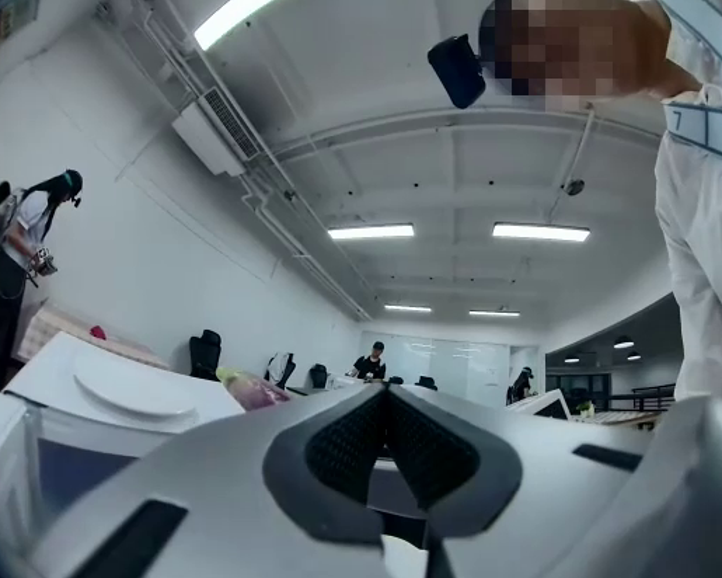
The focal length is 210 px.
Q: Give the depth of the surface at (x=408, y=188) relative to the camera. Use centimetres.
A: 289.1 cm, roughly.
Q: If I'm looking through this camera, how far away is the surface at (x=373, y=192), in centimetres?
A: It's roughly 311.9 cm from the lens.
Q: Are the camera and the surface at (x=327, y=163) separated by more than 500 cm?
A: No
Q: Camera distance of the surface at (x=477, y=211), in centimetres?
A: Its depth is about 290.0 cm.
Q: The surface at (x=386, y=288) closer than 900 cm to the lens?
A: Yes
